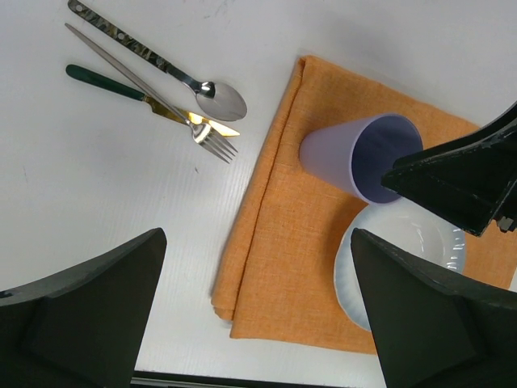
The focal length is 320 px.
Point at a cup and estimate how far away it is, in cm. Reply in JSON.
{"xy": [350, 153], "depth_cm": 27.7}
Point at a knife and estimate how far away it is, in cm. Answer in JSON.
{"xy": [76, 72], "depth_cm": 33.0}
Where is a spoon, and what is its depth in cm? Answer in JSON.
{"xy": [220, 100], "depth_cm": 36.2}
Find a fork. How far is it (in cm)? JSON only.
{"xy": [205, 135], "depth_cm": 37.8}
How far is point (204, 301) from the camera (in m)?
0.413
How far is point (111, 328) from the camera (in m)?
0.098
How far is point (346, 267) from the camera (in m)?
0.417
